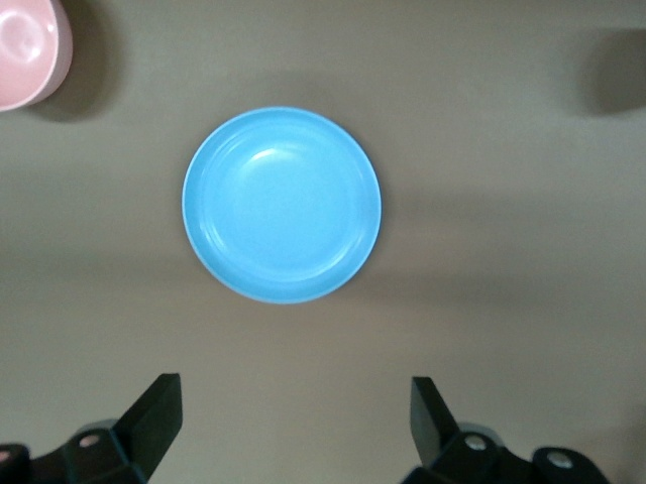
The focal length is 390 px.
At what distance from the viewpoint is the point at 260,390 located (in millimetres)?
482

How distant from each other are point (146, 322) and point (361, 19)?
0.401 meters

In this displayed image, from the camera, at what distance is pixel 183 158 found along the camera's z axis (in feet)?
1.327

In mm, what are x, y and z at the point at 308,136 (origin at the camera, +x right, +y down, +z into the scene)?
(-17, -107, 390)

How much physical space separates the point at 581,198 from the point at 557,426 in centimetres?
29.5

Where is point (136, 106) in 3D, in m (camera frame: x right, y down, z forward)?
(-0.190, -0.138, 0.389)

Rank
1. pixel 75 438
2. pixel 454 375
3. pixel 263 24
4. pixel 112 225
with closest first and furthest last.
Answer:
pixel 75 438, pixel 263 24, pixel 112 225, pixel 454 375

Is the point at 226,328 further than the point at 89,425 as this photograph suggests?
No

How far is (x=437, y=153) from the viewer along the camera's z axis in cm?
40.1

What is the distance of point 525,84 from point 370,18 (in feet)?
0.540

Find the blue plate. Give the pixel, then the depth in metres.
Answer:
[281, 205], 0.413 metres

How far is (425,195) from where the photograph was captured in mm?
413

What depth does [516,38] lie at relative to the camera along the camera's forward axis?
0.371 metres

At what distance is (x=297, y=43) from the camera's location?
373 millimetres

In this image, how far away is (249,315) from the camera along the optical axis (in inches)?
17.87

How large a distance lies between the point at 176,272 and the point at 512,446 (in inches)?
18.75

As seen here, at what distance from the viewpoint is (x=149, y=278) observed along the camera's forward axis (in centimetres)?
44.2

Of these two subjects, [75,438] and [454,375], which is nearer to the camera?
[75,438]
